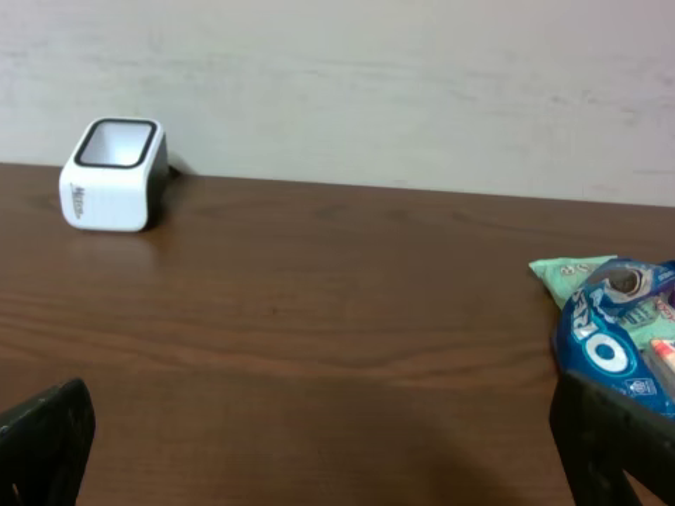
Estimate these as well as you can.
Input: how far is it the surface at 206,23 to the surface at 229,446
[centimetres]
Output: 46 cm
Input: How much distance separates the camera from the surface at 189,87 (centimetres)?
Output: Around 55 cm.
Input: Say the depth of the surface at 242,179. [centimetres]
Output: The camera is 61 cm from the surface at 242,179.
Input: Find the depth of the surface at 446,131. [centimetres]
Output: Looks like 58 cm.
Input: Which sits further from the lens, the surface at 324,99 or the surface at 229,446?
Output: the surface at 324,99
Input: How far off is the surface at 549,283 from whoever took this picture (centimetres)?
Output: 43 cm or so.
Input: Where along the depth axis is the surface at 206,23, counting from the camera (centimetres)?
Output: That's 51 cm.
